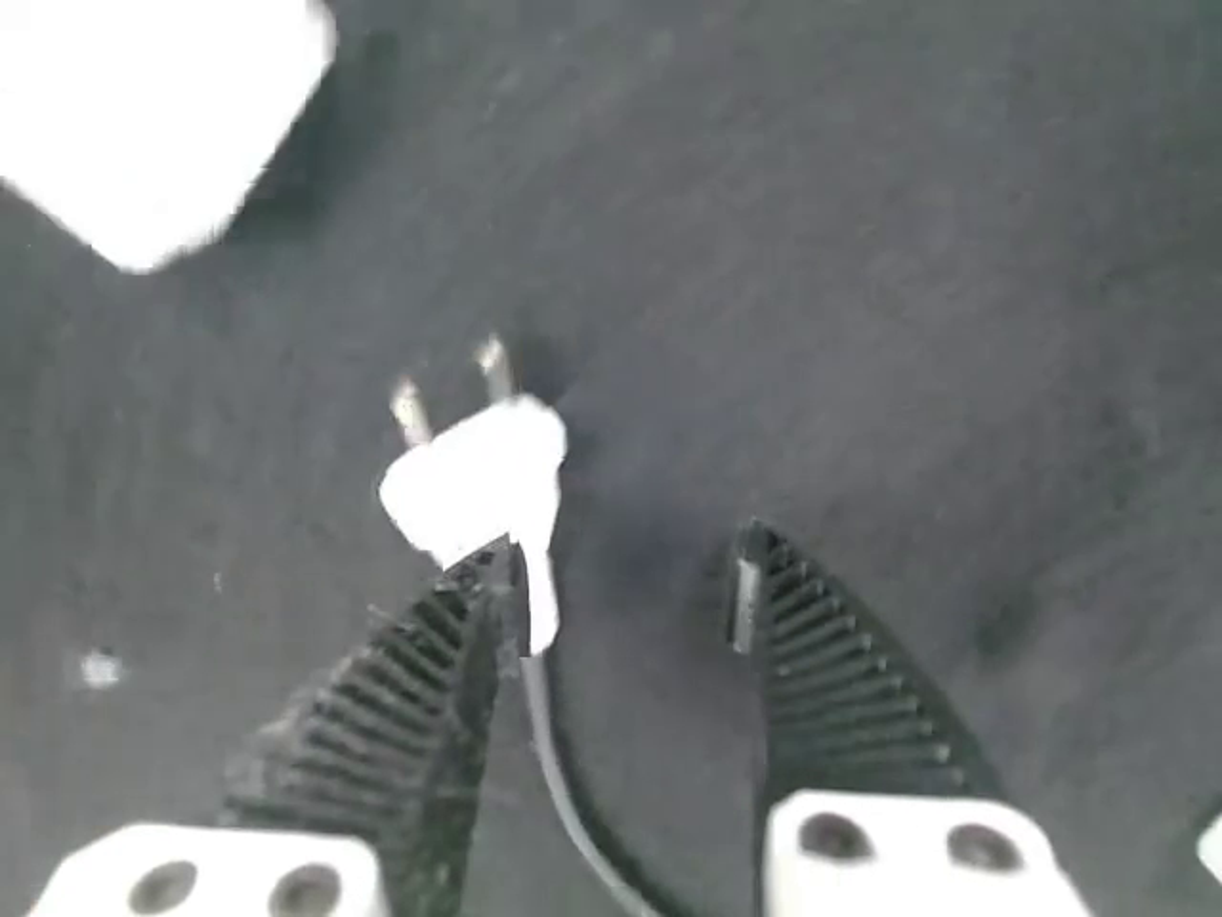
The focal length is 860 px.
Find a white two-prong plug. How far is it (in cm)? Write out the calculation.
Position in the image: (468, 486)
Edges: (380, 490), (558, 498)
Size in pixels = √((558 - 380)² + (498 - 490)²) = 178 px
True size ≈ 2.8 cm
Depth = focal length × true size / size in pixels = 860 × 2.8 / 178 = 13.5 cm
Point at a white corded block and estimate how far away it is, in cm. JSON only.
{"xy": [146, 109], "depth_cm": 9.5}
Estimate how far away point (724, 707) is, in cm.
15.6
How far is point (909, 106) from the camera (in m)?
0.115
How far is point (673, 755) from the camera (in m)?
0.160
